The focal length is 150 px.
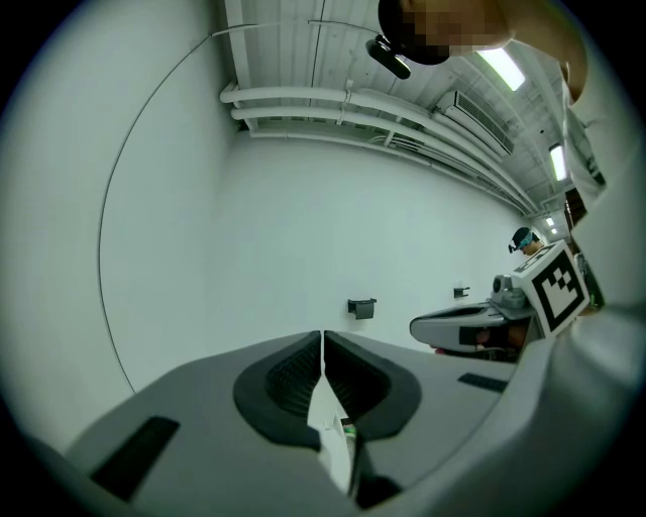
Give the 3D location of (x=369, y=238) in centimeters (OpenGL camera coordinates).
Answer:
(39.2, 14.5, -117.1)

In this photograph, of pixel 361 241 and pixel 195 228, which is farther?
pixel 361 241

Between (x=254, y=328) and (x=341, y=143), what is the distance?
1.813 m

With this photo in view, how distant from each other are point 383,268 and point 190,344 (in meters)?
1.455

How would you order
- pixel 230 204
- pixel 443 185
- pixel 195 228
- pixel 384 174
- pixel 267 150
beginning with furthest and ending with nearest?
pixel 443 185, pixel 384 174, pixel 267 150, pixel 230 204, pixel 195 228

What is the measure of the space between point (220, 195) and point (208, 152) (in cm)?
35.1

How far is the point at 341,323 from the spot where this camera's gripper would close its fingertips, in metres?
1.022

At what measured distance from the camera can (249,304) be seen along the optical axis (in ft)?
3.184

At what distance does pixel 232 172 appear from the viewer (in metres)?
1.123

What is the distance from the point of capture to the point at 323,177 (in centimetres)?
121.8

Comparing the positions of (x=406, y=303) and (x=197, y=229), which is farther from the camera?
(x=406, y=303)

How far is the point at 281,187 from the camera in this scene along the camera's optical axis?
115.2 cm

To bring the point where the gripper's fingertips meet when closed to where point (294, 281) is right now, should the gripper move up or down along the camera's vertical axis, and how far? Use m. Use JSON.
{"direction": "down", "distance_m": 0.116}

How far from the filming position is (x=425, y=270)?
1.197 metres

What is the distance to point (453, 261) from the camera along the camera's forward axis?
127.0 cm

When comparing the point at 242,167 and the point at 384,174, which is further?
the point at 384,174

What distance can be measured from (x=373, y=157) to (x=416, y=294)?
4.546 ft

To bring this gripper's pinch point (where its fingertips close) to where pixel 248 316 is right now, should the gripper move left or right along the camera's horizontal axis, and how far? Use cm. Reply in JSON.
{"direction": "left", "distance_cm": 50.4}

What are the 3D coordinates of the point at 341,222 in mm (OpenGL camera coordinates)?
(164, 269, -1163)

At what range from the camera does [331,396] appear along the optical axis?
2.065 feet

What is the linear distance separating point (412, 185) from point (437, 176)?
550 mm

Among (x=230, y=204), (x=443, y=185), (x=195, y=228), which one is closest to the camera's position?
(x=195, y=228)

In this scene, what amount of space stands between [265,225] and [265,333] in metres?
0.775

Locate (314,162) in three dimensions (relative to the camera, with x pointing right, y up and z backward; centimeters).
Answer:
(-5.5, 85.6, -123.8)

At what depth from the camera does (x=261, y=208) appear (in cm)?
110.0

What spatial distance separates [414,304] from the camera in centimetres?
112.8

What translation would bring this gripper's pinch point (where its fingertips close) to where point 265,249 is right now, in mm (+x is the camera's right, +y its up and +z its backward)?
(-399, 104, -941)
